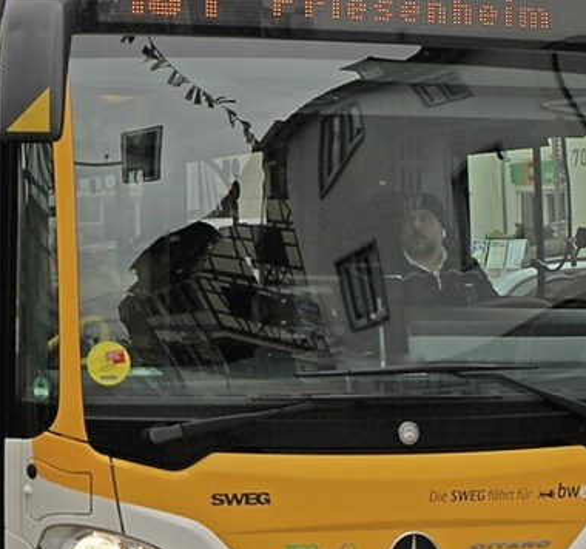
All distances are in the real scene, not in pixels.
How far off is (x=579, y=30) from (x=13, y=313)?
2.25m

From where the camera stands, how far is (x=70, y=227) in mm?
4693

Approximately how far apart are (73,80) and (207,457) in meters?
1.30

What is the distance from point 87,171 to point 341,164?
0.85 metres

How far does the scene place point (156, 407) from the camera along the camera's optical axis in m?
4.65

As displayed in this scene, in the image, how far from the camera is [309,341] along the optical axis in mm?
4742

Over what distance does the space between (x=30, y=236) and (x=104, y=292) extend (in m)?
0.36

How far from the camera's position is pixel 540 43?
17.0ft

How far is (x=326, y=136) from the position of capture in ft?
16.0

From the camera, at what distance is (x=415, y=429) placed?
4.81m

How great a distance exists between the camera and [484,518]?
4.87 meters

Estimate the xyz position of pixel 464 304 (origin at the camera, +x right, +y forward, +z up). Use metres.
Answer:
(0.58, 4.93, -0.10)

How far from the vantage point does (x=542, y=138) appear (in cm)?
516

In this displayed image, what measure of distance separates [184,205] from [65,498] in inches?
40.3

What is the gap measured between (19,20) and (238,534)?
5.80 ft

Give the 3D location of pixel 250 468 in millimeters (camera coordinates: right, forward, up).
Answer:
(-136, 4656, -621)

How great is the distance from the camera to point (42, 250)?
4781 millimetres

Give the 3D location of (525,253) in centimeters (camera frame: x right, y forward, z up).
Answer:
(81, 511, 7)
